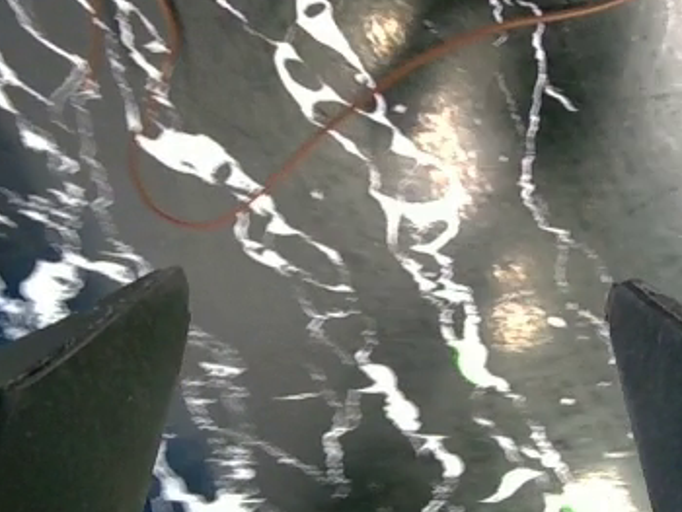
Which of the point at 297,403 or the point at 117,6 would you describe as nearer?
the point at 117,6

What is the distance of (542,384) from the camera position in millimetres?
250

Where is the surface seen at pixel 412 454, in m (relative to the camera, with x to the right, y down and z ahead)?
(0.026, 0.071, 0.276)

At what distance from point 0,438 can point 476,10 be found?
0.16m

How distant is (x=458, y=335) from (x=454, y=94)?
81mm

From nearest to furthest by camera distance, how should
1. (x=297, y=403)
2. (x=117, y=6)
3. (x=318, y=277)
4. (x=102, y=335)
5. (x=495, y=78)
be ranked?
1. (x=102, y=335)
2. (x=495, y=78)
3. (x=117, y=6)
4. (x=318, y=277)
5. (x=297, y=403)

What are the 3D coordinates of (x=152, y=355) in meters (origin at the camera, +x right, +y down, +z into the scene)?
(-0.031, 0.017, 0.133)

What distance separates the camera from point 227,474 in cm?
30.3

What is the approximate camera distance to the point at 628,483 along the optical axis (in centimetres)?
25.8

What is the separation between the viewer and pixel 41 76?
250mm

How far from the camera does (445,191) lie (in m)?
0.23

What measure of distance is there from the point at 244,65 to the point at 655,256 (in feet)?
0.45

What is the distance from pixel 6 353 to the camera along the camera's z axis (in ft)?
0.34

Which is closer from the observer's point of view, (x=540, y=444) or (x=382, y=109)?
(x=382, y=109)

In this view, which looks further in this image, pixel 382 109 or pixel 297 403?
pixel 297 403

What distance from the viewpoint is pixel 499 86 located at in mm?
212

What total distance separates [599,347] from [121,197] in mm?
165

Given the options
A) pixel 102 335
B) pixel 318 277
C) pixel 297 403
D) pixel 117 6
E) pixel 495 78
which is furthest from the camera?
pixel 297 403

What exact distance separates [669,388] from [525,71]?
11.8 cm

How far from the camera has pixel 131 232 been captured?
0.876 feet

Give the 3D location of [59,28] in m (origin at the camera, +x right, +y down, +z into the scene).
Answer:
(-0.088, -0.072, 0.241)

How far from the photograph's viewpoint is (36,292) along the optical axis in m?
0.29

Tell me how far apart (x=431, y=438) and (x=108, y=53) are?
168 millimetres
